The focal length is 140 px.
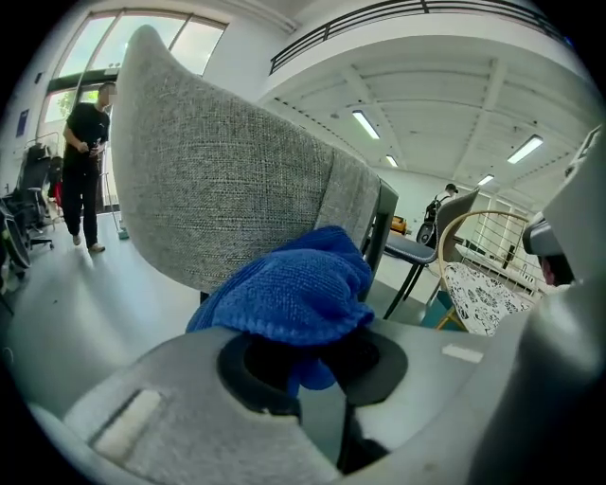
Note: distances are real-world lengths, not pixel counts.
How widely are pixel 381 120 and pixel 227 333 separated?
3849 mm

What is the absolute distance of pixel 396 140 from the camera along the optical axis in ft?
9.686

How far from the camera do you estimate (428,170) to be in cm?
385.0

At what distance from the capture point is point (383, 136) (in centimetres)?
298.5

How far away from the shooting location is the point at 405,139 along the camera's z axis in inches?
109.02

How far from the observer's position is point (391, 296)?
1.013 meters

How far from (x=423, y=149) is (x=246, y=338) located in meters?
4.965

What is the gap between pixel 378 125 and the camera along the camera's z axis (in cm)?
253.5

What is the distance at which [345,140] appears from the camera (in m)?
3.980

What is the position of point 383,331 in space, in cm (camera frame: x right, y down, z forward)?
(4.2, 4.8, 6.3)

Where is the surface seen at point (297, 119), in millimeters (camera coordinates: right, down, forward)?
(-160, -2947, 2869)

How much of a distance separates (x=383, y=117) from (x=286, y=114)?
212.7 centimetres

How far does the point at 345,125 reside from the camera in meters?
3.034
